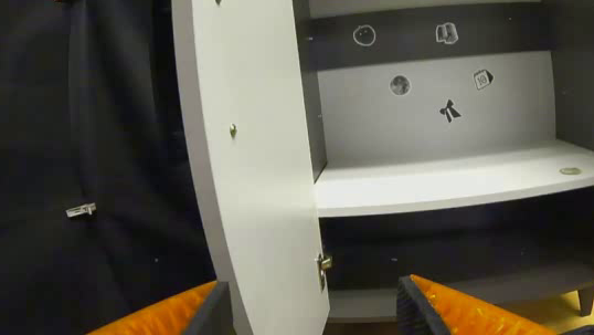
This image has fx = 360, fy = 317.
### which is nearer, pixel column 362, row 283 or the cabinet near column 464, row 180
the cabinet near column 464, row 180

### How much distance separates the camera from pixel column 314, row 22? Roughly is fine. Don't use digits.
twenty-six inches

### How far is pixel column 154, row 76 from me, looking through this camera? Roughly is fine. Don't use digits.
thirty-six inches

